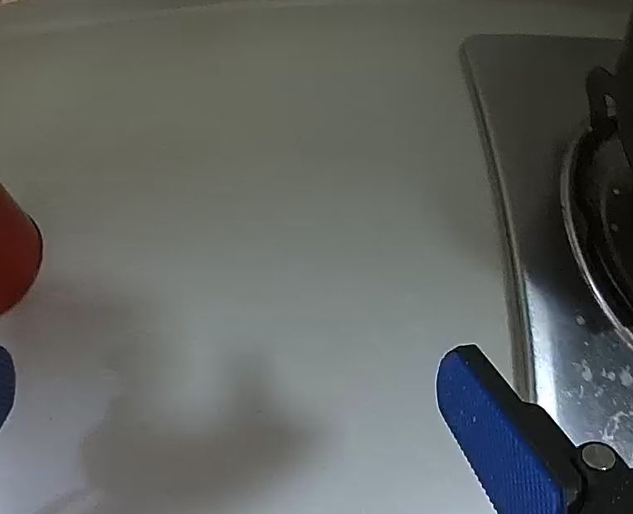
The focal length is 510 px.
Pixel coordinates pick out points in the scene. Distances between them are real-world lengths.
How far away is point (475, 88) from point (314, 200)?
0.150 meters

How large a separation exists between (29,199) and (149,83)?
13.2cm

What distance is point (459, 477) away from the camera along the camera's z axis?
24.0 centimetres

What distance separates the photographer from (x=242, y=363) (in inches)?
10.65

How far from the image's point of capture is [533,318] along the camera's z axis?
0.266 meters

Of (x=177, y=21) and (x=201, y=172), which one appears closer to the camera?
(x=201, y=172)

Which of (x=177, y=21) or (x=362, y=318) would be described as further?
(x=177, y=21)

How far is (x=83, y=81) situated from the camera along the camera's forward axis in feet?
1.238

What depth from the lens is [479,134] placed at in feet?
1.104

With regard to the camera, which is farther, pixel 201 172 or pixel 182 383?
pixel 201 172

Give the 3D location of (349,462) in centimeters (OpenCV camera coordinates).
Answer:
(2.0, 10.4, 24.6)

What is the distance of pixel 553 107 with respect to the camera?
0.332 m

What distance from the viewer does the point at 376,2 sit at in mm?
402

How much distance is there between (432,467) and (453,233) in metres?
0.137

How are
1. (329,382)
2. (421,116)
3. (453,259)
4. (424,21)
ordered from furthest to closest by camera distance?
(424,21) → (421,116) → (453,259) → (329,382)

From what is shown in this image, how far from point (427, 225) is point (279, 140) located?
0.377 feet

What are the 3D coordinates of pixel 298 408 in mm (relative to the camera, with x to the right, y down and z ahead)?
(-7, 79, 259)

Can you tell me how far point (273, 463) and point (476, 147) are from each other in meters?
0.236

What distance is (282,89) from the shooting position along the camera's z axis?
14.14 inches

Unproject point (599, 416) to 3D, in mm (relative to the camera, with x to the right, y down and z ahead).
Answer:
(154, 88, 234)

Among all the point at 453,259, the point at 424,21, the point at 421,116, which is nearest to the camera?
the point at 453,259

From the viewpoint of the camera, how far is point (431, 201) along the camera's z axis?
1.027 ft

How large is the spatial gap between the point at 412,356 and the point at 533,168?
0.146 meters
